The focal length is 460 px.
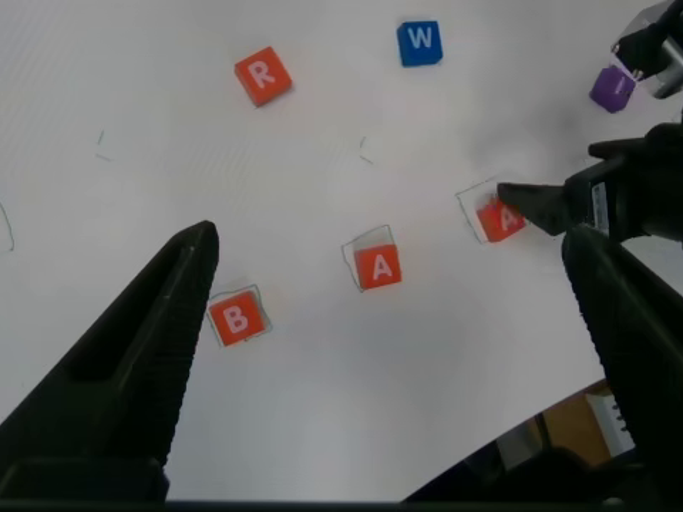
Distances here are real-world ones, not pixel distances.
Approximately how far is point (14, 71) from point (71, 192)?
0.276ft

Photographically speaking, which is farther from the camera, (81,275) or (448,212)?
(448,212)

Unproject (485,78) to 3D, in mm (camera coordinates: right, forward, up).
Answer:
(123, 384, 150)

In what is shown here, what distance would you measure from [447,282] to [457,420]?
4.52 inches

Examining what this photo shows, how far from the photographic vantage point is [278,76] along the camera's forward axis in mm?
324

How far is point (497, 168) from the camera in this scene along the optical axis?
0.387 meters

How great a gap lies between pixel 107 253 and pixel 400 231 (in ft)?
0.698

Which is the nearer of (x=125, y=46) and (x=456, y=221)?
(x=125, y=46)

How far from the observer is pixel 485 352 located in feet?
1.262

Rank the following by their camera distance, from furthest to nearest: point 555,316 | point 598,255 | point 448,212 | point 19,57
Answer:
1. point 555,316
2. point 448,212
3. point 19,57
4. point 598,255

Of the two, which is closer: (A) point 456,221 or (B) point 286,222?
(B) point 286,222

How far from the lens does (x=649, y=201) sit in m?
0.264

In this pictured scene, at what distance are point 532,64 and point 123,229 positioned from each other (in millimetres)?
359

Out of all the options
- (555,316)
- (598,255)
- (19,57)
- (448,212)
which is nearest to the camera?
(598,255)

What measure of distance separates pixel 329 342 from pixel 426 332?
80mm

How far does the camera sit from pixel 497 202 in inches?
14.69

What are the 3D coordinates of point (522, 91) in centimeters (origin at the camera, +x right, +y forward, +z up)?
(15.8, 39.3, 14.3)

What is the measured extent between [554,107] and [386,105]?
0.159 m

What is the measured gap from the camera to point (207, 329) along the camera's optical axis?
32.9 cm

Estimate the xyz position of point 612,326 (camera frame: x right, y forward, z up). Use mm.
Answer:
(60, 100, -16)

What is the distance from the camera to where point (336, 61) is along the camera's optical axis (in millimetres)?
352

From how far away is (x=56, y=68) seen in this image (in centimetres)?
30.5

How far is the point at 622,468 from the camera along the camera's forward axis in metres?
0.448
